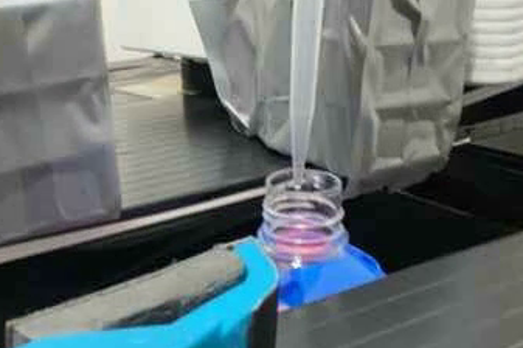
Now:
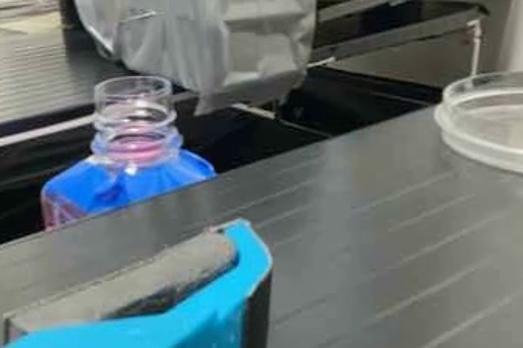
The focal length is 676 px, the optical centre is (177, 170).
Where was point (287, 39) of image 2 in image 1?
[433, 125]
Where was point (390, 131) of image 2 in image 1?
out of view
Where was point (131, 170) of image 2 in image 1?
[296, 264]
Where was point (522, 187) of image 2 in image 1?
out of view
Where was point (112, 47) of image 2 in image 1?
[248, 123]
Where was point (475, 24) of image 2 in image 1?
out of view
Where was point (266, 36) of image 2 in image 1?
[413, 123]
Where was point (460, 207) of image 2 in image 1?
out of view
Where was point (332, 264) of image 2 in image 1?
out of view
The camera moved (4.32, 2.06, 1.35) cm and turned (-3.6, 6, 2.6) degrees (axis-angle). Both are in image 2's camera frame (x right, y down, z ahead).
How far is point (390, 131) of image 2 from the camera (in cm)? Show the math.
In image 1: out of view, so can't triangulate
Depth: about 32.3 cm
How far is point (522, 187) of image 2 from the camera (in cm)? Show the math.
In image 1: out of view, so can't triangulate
Depth: about 25.8 cm
